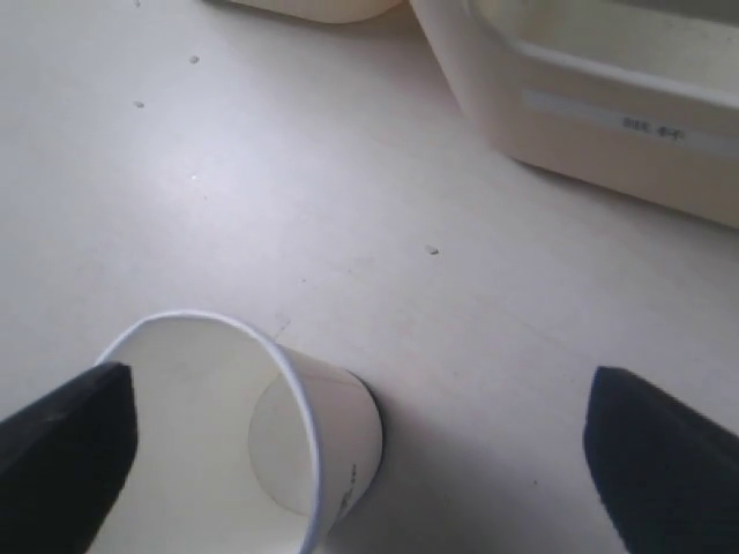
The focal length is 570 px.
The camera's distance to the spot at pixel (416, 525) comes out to 19.8 cm.
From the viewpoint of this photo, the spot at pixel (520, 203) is 21.2 cm away.
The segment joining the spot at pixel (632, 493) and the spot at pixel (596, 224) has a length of 11.6 cm.
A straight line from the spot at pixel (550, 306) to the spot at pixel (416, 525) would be 8.9 cm long.
